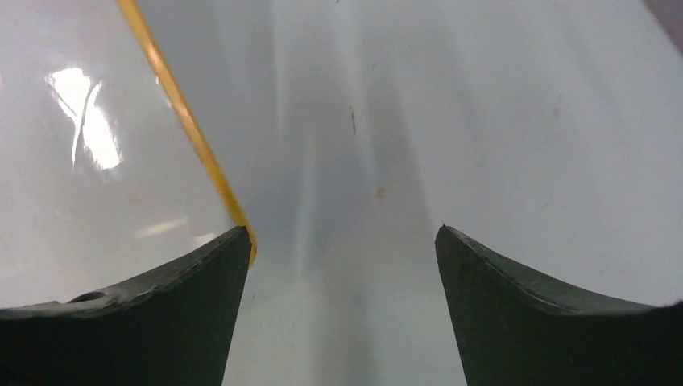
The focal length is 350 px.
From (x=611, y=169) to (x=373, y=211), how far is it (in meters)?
0.154

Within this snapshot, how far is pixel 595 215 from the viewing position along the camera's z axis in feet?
0.671

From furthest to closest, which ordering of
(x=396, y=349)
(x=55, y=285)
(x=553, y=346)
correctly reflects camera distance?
(x=55, y=285), (x=396, y=349), (x=553, y=346)

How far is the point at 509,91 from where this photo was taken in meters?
0.252

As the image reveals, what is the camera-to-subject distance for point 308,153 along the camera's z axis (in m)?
0.237

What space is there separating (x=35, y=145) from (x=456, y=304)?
1.020 ft

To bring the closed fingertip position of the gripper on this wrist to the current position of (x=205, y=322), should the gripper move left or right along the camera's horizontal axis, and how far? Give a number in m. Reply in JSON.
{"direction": "left", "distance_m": 0.041}

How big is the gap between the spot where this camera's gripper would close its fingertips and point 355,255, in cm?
5.6

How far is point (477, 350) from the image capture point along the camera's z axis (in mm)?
104

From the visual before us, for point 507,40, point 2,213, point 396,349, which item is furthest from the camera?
point 507,40

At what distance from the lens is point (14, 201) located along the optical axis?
235 millimetres

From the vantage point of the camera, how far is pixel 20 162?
0.820 feet

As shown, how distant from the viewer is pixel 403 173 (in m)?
0.226

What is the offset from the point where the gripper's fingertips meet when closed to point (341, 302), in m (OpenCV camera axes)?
(-0.001, 0.043, 0.042)

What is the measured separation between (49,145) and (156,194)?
0.343 feet

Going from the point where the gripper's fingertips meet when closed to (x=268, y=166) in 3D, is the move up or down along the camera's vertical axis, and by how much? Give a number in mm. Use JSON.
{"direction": "up", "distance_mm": 36}

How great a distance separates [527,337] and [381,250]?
0.128 metres

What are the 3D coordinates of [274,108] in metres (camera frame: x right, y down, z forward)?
(-0.052, -0.063, 0.257)

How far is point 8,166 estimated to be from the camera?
24.9 cm

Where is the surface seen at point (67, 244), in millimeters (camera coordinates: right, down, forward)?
(-176, 32, 217)

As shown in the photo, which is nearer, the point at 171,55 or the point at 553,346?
the point at 553,346

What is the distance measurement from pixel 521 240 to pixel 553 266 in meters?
0.021

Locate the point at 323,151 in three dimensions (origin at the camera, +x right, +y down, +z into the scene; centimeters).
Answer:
(-1.4, -2.9, 23.6)

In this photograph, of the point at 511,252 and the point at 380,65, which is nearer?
the point at 511,252

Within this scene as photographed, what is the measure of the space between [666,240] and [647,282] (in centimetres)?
3.1

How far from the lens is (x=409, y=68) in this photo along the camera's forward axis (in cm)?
26.6

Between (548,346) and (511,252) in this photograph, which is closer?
(548,346)
